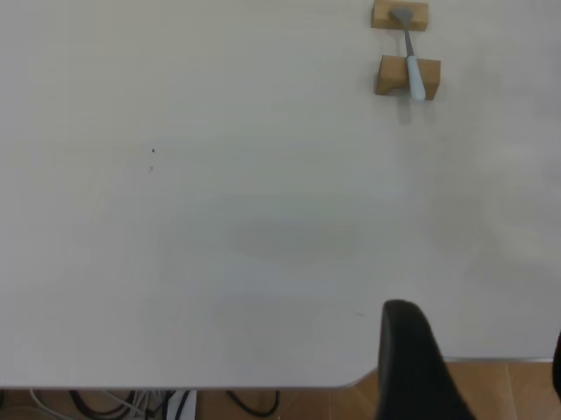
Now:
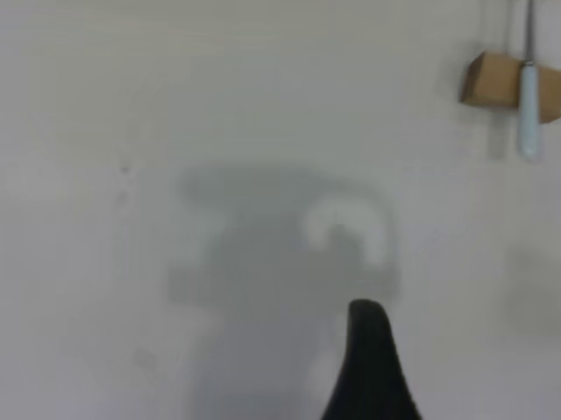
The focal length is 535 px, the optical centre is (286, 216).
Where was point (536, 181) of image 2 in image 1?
[435, 134]
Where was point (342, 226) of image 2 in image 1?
[305, 172]
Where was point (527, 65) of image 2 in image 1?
[409, 55]
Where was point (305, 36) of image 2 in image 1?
[267, 66]
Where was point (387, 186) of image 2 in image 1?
[334, 145]
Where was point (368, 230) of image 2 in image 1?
[324, 173]
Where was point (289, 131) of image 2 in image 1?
[262, 119]
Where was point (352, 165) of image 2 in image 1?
[308, 135]
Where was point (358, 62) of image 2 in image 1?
[304, 78]
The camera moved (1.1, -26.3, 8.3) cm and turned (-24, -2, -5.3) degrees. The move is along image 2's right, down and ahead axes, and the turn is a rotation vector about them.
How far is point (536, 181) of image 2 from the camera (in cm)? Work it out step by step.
Match in image 1: (435, 134)
Lens distortion: small
With the camera's turn undone = (435, 134) rotated by (24, 2, 5.3) degrees = (503, -111)
Shift in y = -111 - 181 = -292 px
Pixels from centre = -111 - 216 = -327 px
Depth = (focal length * move down - pixels from centre * move ahead) / shift = (535 * (-26.3) - (-327) * 8.3) / (-292) = (-14070.5 - (-2714.1)) / (-292) = -11356.4 / (-292) = 38.9 cm
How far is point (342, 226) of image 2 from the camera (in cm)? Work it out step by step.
Match in image 1: (305, 172)
Lens distortion: small
With the camera's turn undone = (305, 172) rotated by (24, 2, 5.3) degrees = (344, -74)
Shift in y = -74 - 226 = -300 px
Pixels from centre = -74 - 216 = -290 px
Depth = (focal length * move down - pixels from centre * move ahead) / shift = (535 * (-26.3) - (-290) * 8.3) / (-300) = (-14070.5 - (-2407)) / (-300) = -11663.5 / (-300) = 38.9 cm
